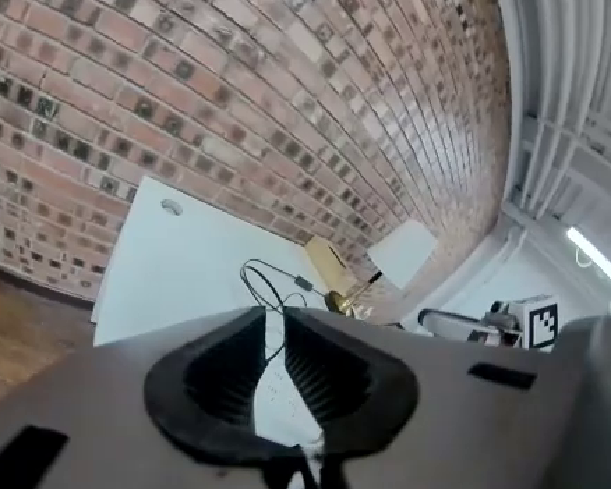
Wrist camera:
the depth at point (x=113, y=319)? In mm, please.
203 millimetres
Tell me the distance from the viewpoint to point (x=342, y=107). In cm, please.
55.5 centimetres
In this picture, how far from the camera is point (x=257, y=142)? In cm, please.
52.1 centimetres
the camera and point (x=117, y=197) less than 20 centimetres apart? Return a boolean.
false
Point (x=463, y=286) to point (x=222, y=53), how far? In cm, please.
393.2 centimetres
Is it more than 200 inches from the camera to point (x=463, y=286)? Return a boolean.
false
